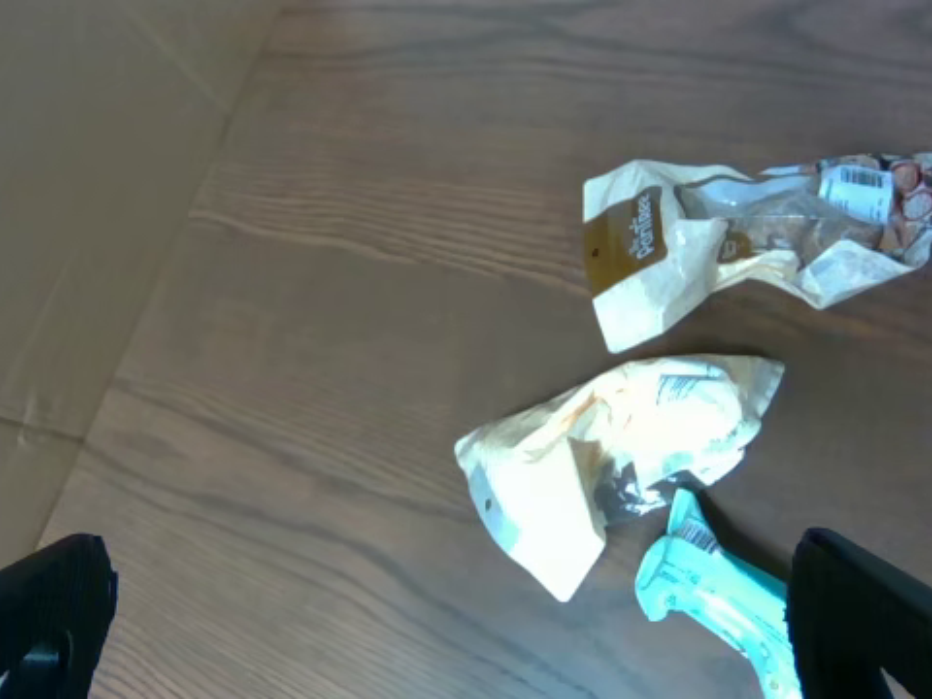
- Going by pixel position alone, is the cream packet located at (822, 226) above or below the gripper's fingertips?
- above
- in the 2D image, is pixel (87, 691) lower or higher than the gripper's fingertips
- lower
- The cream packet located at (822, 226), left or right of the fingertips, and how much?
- 0.248 m right
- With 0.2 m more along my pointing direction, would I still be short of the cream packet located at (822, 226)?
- yes
